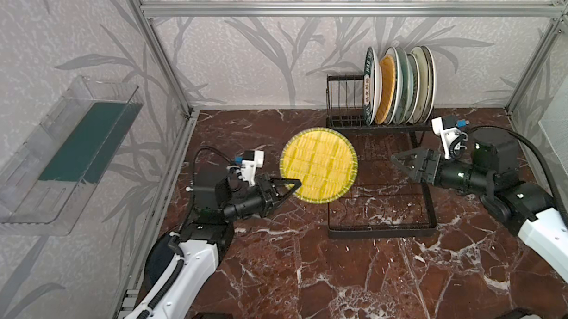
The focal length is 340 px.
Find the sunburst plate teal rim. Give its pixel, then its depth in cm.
(428, 55), 81.1 cm
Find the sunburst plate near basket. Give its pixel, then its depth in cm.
(418, 50), 84.8 cm
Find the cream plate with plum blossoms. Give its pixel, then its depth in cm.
(427, 73), 79.2 cm
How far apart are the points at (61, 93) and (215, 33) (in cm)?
46.0
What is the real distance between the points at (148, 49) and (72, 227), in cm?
63.4
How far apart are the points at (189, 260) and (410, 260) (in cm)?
56.9
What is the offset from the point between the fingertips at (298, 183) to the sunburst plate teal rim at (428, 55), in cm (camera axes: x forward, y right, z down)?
3.2, 30.6, -30.2
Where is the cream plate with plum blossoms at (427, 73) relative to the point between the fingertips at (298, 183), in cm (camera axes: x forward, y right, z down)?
1.4, 30.0, -25.6
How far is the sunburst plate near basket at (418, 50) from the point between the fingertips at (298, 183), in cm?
44.0
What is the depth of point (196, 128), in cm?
119.5
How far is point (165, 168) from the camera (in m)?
1.15
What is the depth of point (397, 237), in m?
0.94
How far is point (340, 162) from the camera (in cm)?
80.0
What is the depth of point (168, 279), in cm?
50.4
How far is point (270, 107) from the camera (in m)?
1.28
